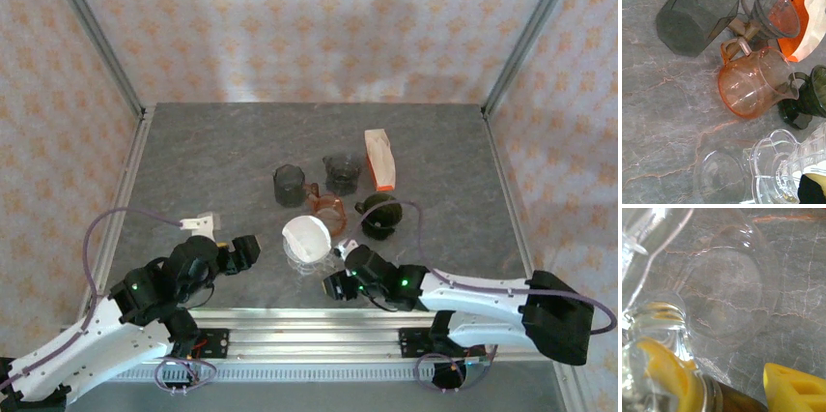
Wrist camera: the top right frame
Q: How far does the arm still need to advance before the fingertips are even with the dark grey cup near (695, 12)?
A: Roughly 9.0in
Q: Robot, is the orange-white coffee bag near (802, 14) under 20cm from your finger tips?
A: No
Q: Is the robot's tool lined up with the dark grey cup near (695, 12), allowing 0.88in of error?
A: No
